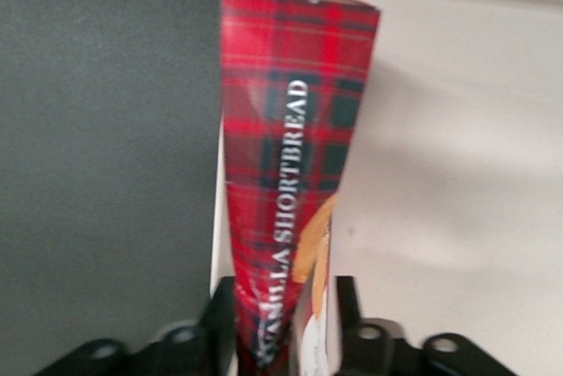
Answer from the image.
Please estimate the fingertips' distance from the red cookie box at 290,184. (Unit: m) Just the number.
0.075
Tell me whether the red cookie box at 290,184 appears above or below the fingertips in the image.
above
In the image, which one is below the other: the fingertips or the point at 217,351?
the point at 217,351
